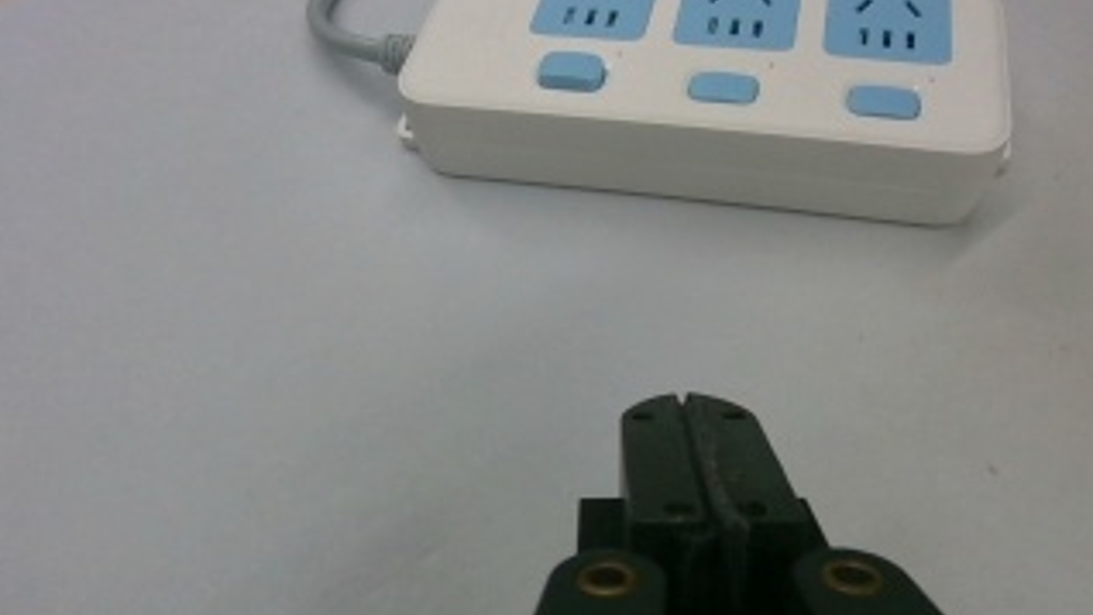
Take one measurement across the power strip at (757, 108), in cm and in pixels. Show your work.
True size: about 16.3 cm
Edges: (407, 108), (1008, 108)
Apparent size = 1008 - 407 = 601 px
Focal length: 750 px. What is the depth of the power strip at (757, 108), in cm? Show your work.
Distance = focal length * true size / apparent size = 750 * 16.3 / 601 = 20.3 cm
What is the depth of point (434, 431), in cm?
19.0
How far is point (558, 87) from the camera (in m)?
0.20
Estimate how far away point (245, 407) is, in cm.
19.6
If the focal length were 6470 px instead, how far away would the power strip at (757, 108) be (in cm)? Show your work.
Distance = focal length * true size / apparent size = 6470 * 16.3 / 601 = 175.5 cm
